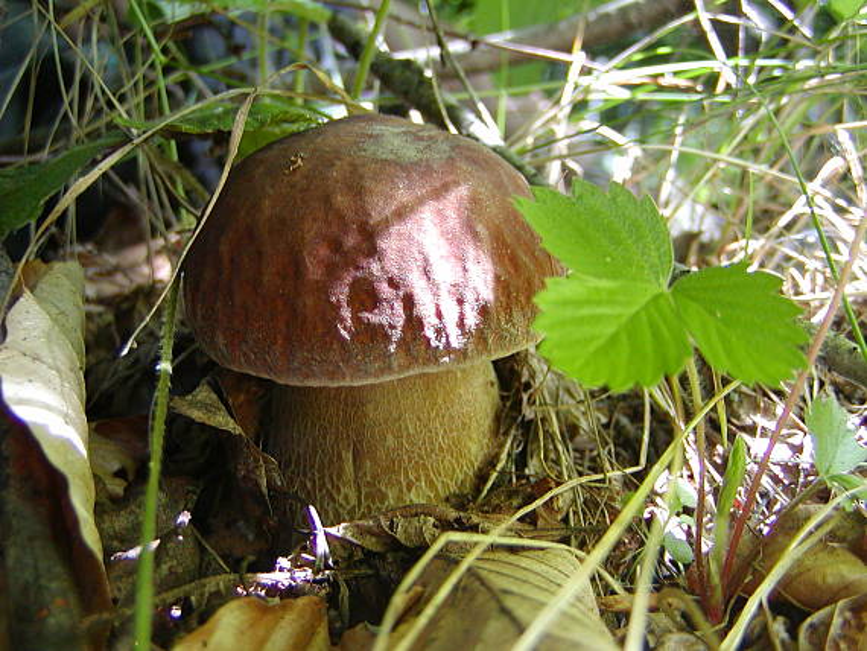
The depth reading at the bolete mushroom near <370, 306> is 20.7 cm.
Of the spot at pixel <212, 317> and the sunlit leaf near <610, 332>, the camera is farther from the spot at pixel <212, 317>.
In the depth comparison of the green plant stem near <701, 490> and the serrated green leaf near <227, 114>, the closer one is the green plant stem.
